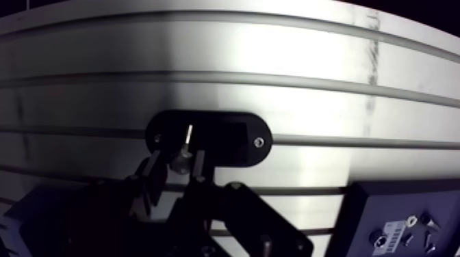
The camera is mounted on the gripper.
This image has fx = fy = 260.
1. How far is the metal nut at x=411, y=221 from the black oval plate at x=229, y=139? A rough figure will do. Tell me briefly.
About 24 centimeters, straight-line.
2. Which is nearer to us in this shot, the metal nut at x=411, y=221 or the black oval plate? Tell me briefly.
The black oval plate is nearer.
